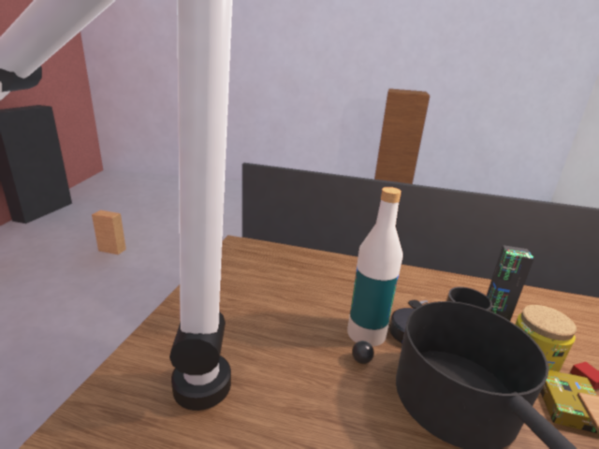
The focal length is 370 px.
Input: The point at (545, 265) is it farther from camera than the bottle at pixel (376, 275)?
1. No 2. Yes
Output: 2
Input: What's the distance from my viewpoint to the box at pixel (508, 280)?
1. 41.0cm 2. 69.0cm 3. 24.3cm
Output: 2
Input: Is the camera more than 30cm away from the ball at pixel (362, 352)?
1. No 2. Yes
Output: 2
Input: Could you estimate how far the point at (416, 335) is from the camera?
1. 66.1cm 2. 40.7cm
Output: 1
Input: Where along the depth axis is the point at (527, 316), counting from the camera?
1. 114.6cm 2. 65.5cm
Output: 2
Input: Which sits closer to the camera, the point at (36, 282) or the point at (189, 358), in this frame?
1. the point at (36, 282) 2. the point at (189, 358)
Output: 2
